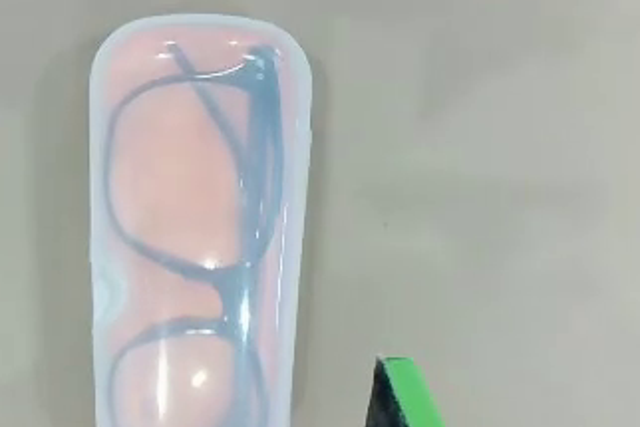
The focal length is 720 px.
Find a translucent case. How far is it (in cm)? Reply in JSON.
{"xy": [197, 96], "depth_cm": 21.2}
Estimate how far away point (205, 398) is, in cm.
23.7
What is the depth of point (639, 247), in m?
0.245
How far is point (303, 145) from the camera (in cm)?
21.9
